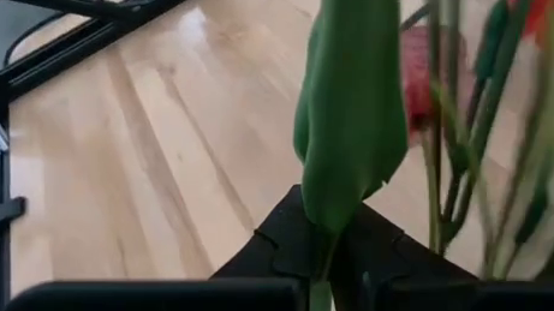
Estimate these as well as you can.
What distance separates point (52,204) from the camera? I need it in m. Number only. 0.430
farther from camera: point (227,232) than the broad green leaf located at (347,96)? yes
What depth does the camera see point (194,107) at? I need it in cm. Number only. 45.3
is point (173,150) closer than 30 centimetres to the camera no
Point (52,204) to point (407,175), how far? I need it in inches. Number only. 14.7
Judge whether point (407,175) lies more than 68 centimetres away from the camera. no
